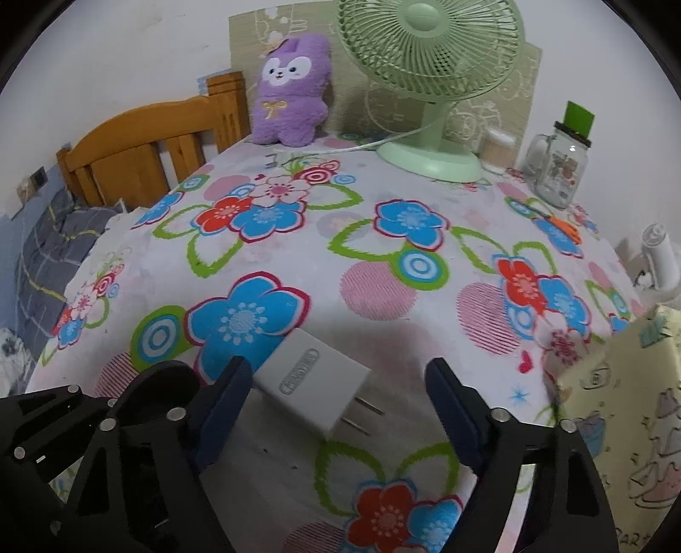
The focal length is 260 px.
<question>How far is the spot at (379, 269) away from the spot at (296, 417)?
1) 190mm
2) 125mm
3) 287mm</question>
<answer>2)</answer>
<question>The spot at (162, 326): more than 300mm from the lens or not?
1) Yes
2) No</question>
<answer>2)</answer>
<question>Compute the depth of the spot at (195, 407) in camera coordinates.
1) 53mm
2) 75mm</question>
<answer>2)</answer>
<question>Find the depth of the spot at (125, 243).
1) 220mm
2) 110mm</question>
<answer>1)</answer>
